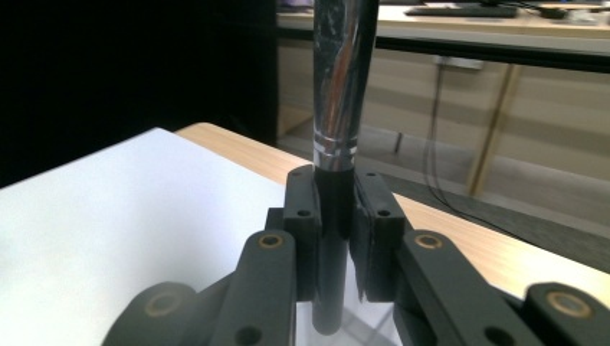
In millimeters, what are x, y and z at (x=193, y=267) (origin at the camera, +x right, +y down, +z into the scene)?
(-115, 99, 323)

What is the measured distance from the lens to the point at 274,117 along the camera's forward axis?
1441 millimetres

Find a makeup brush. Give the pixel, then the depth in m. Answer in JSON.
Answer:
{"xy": [337, 108], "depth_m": 0.070}

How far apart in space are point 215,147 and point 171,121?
51.4cm

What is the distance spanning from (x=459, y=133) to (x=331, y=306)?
139.1cm

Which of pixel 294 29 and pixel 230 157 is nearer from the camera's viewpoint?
pixel 230 157

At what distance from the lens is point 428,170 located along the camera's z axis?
162.2 centimetres

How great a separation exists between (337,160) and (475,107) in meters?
1.357

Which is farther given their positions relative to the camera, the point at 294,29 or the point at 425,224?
the point at 294,29

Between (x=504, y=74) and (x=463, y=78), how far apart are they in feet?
0.436

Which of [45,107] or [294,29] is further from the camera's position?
[294,29]

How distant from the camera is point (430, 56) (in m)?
1.231

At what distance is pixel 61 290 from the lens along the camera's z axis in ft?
1.008

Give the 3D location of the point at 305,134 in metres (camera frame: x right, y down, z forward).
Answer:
(0.007, -0.245, 2.063)

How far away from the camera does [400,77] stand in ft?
4.408

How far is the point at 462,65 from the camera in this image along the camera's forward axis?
46.10 inches

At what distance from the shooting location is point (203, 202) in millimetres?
414

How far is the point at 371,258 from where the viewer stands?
0.074 m
